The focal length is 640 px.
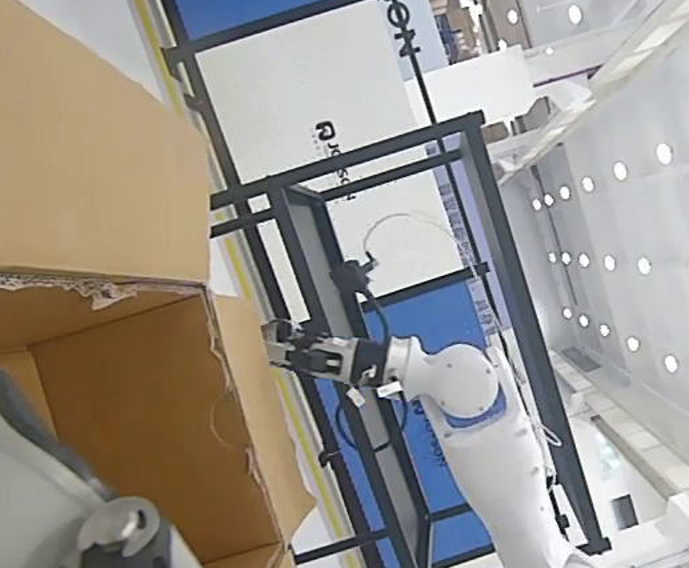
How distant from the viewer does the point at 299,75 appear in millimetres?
3267

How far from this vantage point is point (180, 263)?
0.512m

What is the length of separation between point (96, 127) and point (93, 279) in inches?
3.28

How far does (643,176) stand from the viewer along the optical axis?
6300 millimetres

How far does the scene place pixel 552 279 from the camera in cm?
690.4

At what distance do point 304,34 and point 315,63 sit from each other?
143mm

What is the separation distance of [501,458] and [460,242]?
2665 mm

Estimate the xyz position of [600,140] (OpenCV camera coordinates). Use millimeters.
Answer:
(2732, -1578, 6677)

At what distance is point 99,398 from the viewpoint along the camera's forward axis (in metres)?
0.564

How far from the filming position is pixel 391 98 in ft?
10.509

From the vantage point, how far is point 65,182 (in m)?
0.365

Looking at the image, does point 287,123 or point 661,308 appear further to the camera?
point 661,308

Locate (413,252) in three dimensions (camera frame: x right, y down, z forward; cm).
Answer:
(35.2, -16.1, 331.4)

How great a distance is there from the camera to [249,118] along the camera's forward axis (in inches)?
130.56

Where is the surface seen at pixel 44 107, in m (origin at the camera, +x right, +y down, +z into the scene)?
(-0.141, -0.083, 0.346)

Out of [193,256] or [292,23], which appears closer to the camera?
[193,256]

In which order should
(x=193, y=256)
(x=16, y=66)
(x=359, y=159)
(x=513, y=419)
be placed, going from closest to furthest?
(x=16, y=66) → (x=193, y=256) → (x=513, y=419) → (x=359, y=159)

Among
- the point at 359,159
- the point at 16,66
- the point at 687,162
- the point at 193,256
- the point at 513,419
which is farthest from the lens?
the point at 687,162

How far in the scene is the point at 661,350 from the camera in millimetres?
6549

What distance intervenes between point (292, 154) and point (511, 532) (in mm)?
2794

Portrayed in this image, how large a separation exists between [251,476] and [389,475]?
0.704 m

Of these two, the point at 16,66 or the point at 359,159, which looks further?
the point at 359,159
